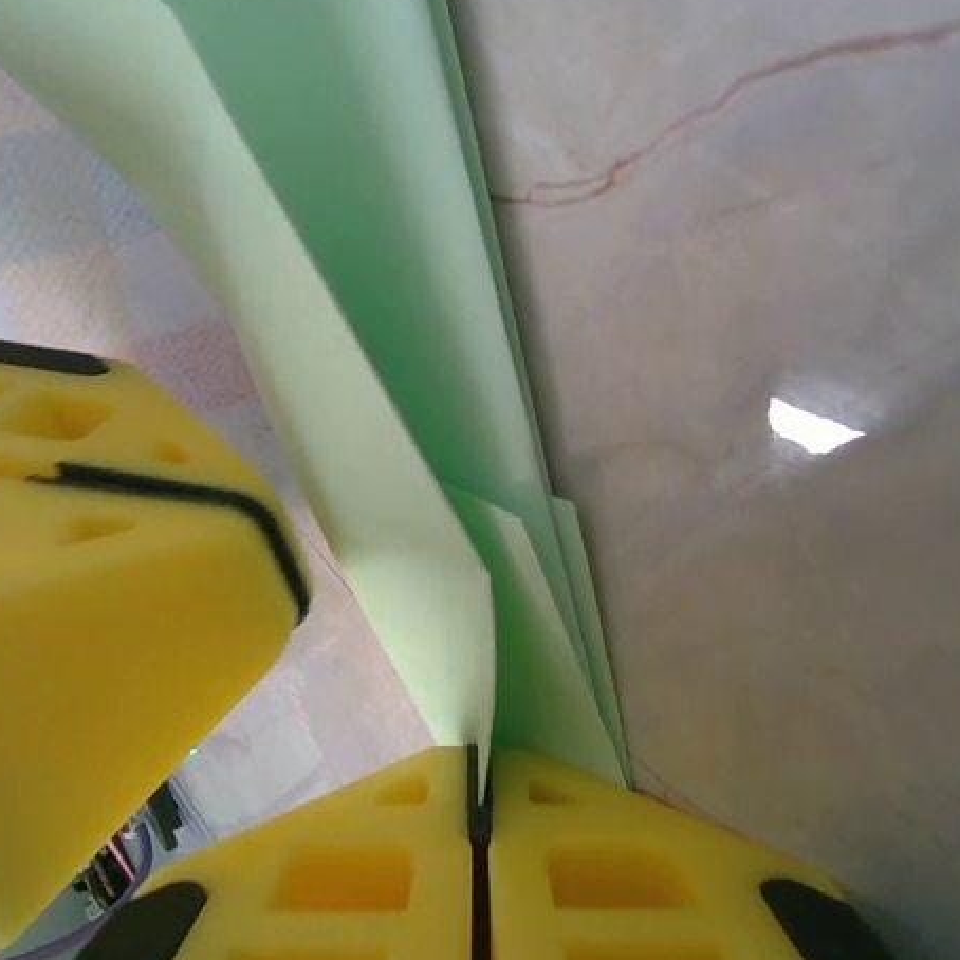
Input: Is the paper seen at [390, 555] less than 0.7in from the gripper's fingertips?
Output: No.
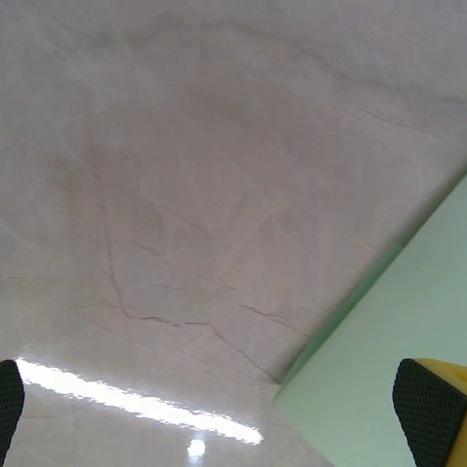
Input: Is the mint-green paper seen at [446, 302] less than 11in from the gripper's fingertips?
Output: Yes.
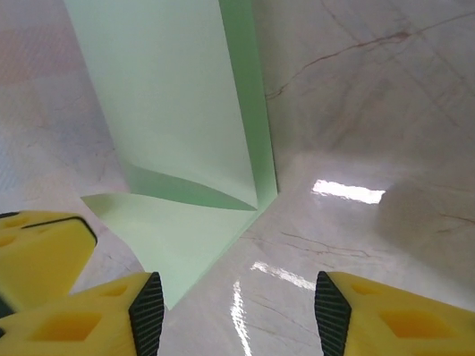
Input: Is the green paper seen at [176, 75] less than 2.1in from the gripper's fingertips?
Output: No.
